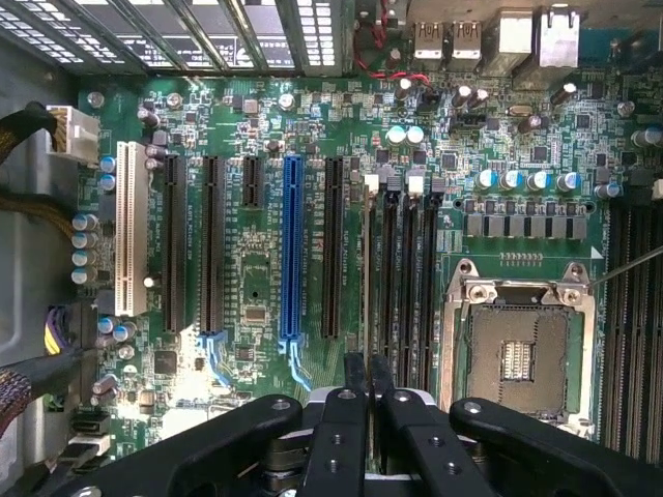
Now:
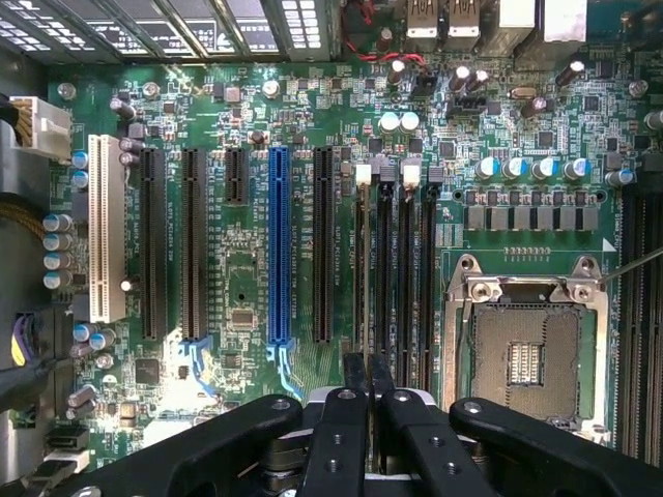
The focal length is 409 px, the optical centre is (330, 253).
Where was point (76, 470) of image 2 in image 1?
[98, 453]
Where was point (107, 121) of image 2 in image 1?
[132, 128]
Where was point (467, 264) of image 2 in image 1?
[466, 268]
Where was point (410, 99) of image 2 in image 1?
[416, 114]
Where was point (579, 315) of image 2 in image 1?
[568, 316]
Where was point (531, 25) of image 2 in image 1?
[528, 51]
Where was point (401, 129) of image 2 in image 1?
[407, 142]
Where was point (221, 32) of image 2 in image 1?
[240, 47]
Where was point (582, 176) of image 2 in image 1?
[573, 188]
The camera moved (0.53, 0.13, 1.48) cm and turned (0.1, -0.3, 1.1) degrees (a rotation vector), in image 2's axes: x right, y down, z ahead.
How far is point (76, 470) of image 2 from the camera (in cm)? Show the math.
In image 1: (98, 453)
Lens distortion: small
With the camera's turn undone = (98, 453) rotated by (-0.1, 0.3, -1.1) degrees = (104, 458)
Shift in x = 104 - 76 = 28 px
Pixels from centre = 104 - 330 = -226 px
Depth = (focal length · move right - pixels from centre · move ahead) / shift = (409 · 0.53 - (-226) · 1.48) / 28 = (216.77 - (-334.48)) / 28 = 551.25 / 28 = 19.7 cm
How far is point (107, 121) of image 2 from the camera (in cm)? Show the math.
In image 1: (132, 128)
Lens distortion: small
With the camera's turn undone = (132, 128) rotated by (-0.1, 0.3, -1.1) degrees = (132, 133)
Shift in x = 132 - 107 = 25 px
Pixels from centre = 132 - 330 = -198 px
Depth = (focal length · move right - pixels from centre · move ahead) / shift = (409 · 0.53 - (-198) · 1.48) / 25 = (216.77 - (-293.04)) / 25 = 509.81 / 25 = 20.4 cm
